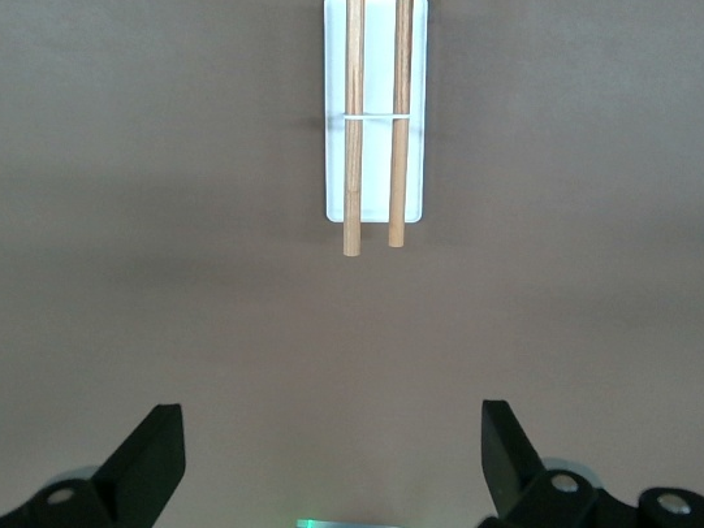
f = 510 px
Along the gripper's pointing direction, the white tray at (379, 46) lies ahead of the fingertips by 38 cm.
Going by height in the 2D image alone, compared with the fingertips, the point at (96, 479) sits lower.
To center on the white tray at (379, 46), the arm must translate right.
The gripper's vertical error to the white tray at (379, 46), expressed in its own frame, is 21 cm up.
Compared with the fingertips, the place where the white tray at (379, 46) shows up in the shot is higher.
